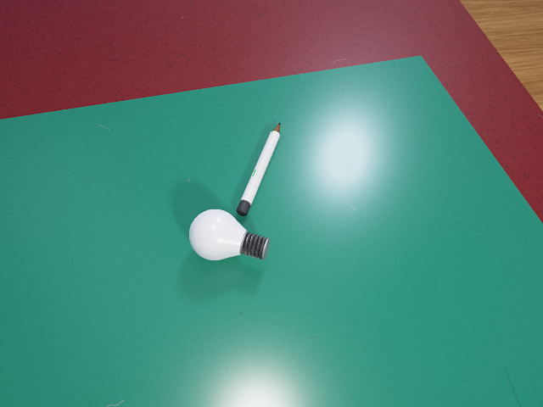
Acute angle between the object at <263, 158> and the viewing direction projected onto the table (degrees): 17 degrees
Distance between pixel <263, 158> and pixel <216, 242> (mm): 97 mm
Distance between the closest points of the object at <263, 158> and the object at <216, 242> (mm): 15 mm
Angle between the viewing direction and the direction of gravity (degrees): 35 degrees
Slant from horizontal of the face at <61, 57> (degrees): 0 degrees
